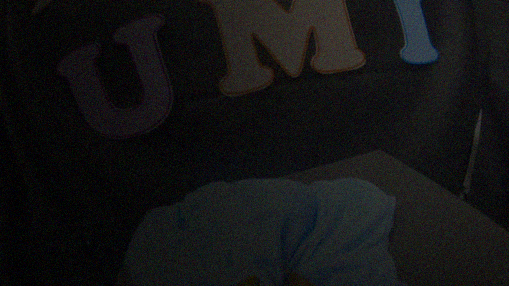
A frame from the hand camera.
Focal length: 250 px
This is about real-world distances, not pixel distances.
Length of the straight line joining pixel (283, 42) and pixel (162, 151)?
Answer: The estimated distance from pixel (162, 151) to pixel (283, 42) is 0.393 m.
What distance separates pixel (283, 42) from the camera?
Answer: The depth of pixel (283, 42) is 0.482 m.
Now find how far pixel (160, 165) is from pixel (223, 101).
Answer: Straight-line distance, pixel (223, 101) to pixel (160, 165): 0.238 m.
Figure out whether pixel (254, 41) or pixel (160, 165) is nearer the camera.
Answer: Pixel (160, 165) and pixel (254, 41) differ in depth, and the closer of them is pixel (254, 41).
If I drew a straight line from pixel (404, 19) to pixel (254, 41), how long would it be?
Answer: Straight-line distance, pixel (404, 19) to pixel (254, 41): 0.414 m.
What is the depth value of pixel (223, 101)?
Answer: From the look of it, pixel (223, 101) is 0.529 m from the camera.
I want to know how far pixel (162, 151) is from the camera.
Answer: From the look of it, pixel (162, 151) is 0.566 m from the camera.
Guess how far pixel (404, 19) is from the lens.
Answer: In camera coordinates, pixel (404, 19) has a depth of 0.481 m.
